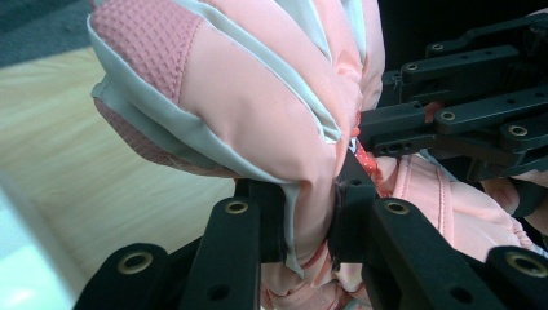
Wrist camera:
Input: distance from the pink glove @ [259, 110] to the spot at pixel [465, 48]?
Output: 14.0cm
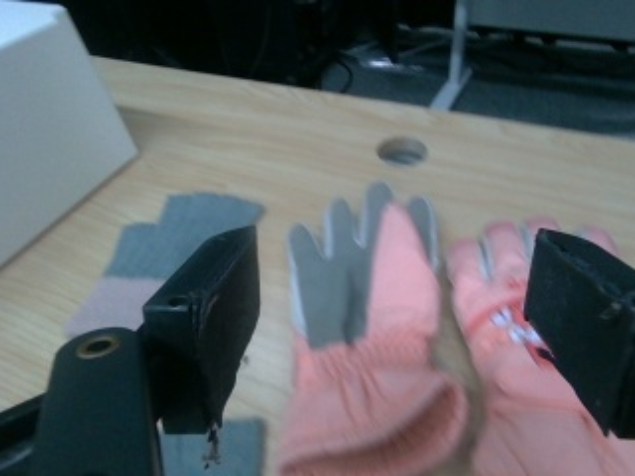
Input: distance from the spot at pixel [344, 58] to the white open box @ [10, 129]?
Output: 171.3cm
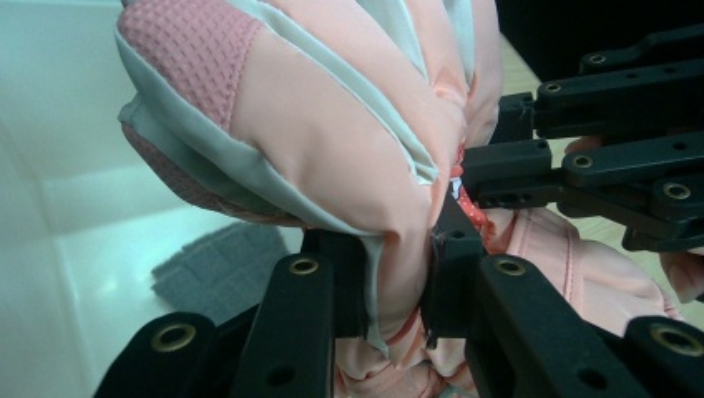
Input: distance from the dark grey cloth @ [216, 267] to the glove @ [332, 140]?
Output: 22.8cm
